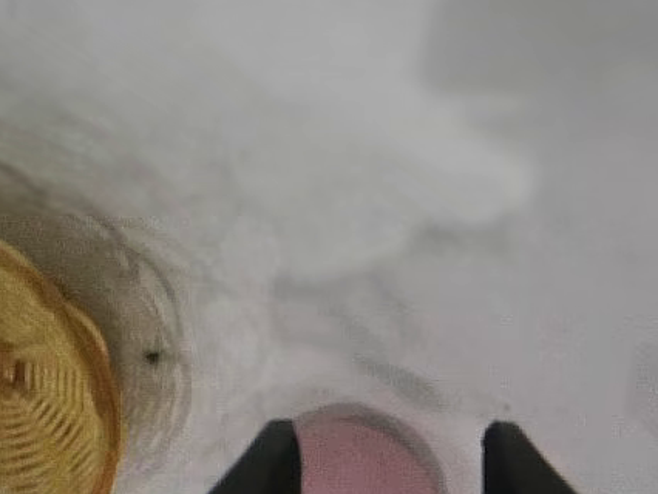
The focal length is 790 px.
Question: How far away from the viewer does point x=400, y=147 sit? Report lengths in centimetres. No need to be exact. Answer in JSON.
Answer: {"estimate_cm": 22}

Question: Find the depth of point x=54, y=363. Report lengths in centimetres. No need to be exact. Answer in JSON.
Answer: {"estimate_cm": 24}

Question: how far away is point x=186, y=490 from point x=637, y=261
Report lengths in centimetres. No need to be exact. Answer in JSON.
Answer: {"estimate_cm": 16}

Question: What's the distance from my viewpoint to point x=250, y=62? Report lengths in centimetres. No need to be exact. Answer in JSON.
Answer: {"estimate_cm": 23}

Question: i need the depth for point x=362, y=338
Report lengths in centimetres. No need to be exact. Answer in JSON.
Answer: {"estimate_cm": 23}

Question: Which one is farther, camera-wise: point x=186, y=490 or point x=637, y=261? Answer in JSON.
Answer: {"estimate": "point x=186, y=490"}

Question: Between point x=54, y=363 and point x=362, y=338, what's the distance? Report lengths in centimetres. No need to be exact. Answer in JSON.
Answer: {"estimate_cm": 9}

